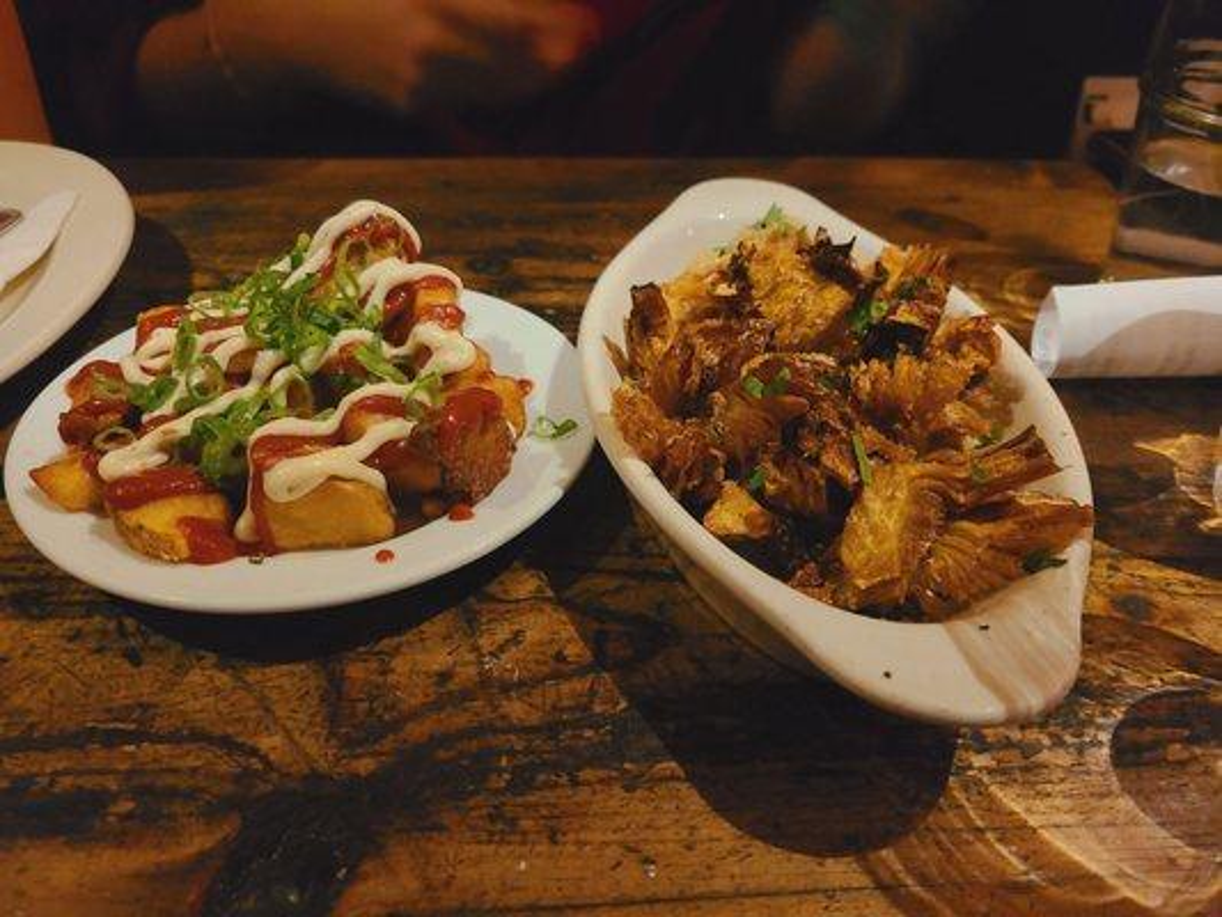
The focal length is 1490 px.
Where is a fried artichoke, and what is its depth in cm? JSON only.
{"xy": [837, 425], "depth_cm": 48.6}
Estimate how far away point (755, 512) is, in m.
0.486
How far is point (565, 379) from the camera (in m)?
0.619
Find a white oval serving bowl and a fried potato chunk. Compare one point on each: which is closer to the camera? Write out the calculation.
White oval serving bowl: pixel (808, 629), depth ≈ 43.9 cm
Fried potato chunk: pixel (331, 516), depth ≈ 52.7 cm
Compare the depths: 43.9 < 52.7
Closer to the camera: white oval serving bowl
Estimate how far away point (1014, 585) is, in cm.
45.8
